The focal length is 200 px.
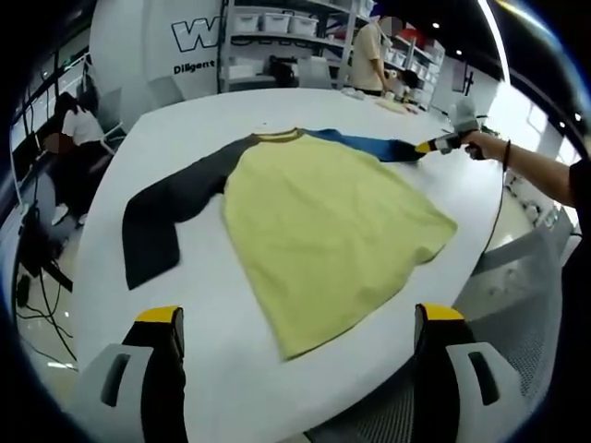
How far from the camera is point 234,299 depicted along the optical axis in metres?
0.185

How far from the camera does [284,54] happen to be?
6.633 feet

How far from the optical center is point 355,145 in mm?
457

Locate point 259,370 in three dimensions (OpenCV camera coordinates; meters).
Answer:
(-0.037, 0.137, 0.140)

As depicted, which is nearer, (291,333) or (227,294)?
(291,333)

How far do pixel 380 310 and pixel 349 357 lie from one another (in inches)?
2.57

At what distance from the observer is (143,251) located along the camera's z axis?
0.645ft

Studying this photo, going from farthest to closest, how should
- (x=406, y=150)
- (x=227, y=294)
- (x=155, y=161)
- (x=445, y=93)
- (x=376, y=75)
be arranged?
1. (x=445, y=93)
2. (x=376, y=75)
3. (x=406, y=150)
4. (x=155, y=161)
5. (x=227, y=294)

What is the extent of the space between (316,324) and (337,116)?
0.668 metres

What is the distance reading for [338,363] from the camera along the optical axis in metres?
0.151

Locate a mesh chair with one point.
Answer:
[517, 341]

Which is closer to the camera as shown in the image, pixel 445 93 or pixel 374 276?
pixel 374 276

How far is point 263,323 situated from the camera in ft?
0.567

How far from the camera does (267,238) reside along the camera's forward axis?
0.240 m

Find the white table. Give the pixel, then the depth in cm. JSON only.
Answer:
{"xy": [185, 138], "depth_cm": 42.1}

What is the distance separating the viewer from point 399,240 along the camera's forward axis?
260mm

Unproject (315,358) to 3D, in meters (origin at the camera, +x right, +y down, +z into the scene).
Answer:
(0.015, 0.130, 0.153)

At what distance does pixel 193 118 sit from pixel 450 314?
2.480ft

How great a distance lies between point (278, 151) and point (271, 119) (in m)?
0.229

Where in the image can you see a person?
[369,55]
